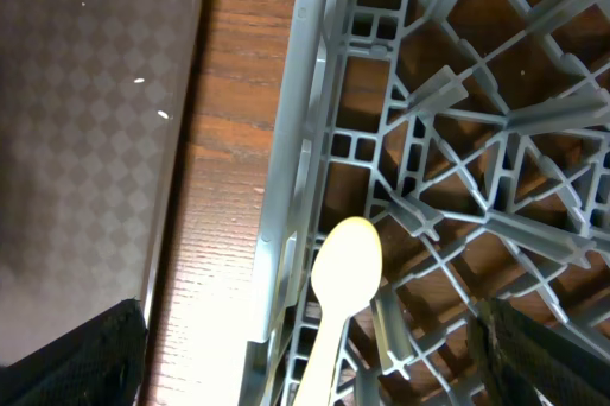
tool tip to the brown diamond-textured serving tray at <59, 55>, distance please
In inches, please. I'd put it at 9.8 in.
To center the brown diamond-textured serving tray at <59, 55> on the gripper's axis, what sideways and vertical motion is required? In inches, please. You'd move 6.2 in to the left and 1.9 in up.
